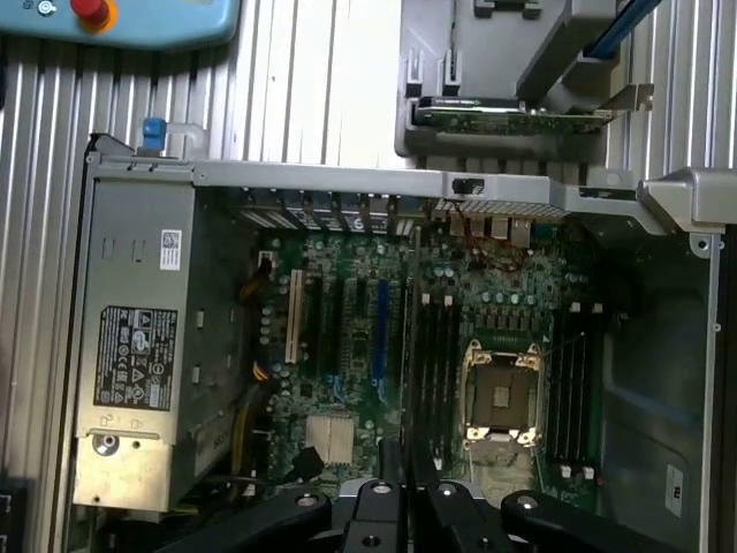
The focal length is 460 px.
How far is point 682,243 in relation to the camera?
292mm

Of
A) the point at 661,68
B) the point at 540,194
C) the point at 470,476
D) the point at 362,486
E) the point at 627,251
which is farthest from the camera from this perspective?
the point at 661,68

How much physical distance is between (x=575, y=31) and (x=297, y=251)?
288 mm

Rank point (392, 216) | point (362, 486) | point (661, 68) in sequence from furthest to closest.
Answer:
point (661, 68) > point (392, 216) > point (362, 486)

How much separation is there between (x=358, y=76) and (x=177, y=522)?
437 mm

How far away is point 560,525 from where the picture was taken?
0.092 m

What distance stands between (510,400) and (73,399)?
35.1 centimetres

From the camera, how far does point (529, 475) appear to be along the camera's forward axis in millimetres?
420

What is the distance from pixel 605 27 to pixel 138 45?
40.6cm

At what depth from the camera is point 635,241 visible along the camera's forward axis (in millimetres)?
330

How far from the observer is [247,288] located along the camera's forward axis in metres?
0.367

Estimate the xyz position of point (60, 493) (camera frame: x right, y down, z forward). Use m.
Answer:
(-0.197, 0.136, 0.287)

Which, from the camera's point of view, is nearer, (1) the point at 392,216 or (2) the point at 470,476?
(1) the point at 392,216

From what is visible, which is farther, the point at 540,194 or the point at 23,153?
the point at 23,153

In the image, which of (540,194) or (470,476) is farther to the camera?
(470,476)

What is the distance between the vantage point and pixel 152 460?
0.286 m

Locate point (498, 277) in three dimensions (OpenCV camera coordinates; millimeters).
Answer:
(123, -5, 429)

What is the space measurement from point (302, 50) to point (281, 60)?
0.024m

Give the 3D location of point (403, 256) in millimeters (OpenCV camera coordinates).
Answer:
(34, -24, 433)

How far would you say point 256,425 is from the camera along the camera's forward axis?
425 mm

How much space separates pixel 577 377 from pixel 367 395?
0.196 m

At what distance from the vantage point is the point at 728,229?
0.904 feet

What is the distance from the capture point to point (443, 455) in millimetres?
421
